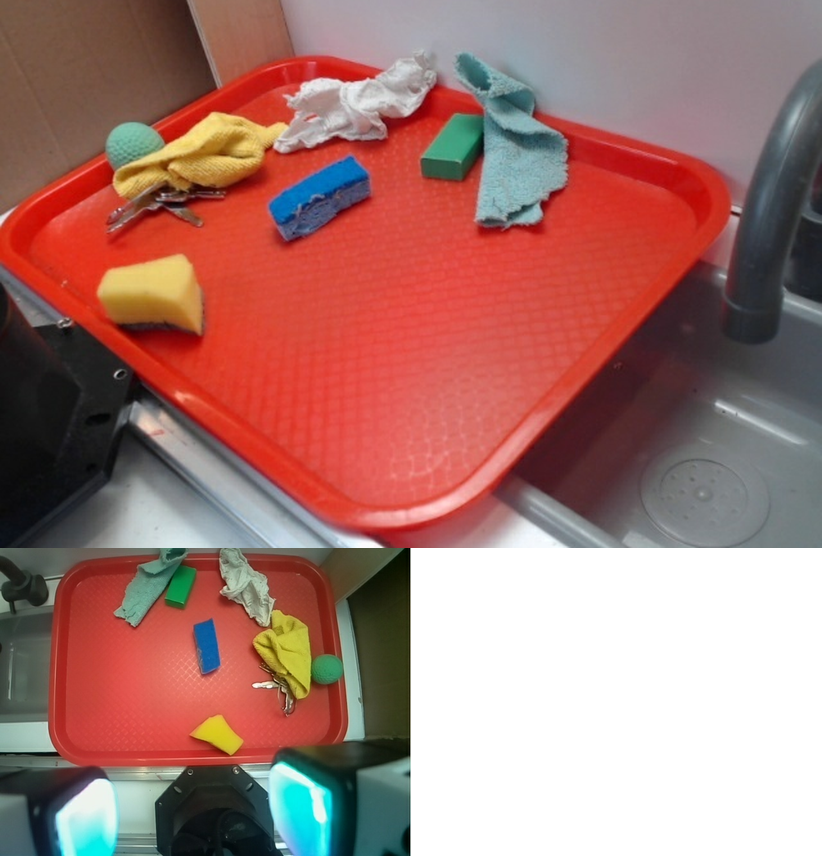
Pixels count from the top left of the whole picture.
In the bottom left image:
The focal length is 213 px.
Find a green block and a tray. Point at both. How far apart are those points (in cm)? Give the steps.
Green block: pixel (180, 586), depth ≈ 29.3 cm
Tray: pixel (129, 708), depth ≈ 28.5 cm
Difference across the image ≈ 18.5 cm
Depth difference = 29.3 − 28.5 = 0.8 cm
Straight-line distance = √(difference across the image² + depth difference²) = √(18.5² + 0.8²) = 18.5 cm
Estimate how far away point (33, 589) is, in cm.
27.2
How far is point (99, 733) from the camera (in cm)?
28.0
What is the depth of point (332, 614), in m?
0.29
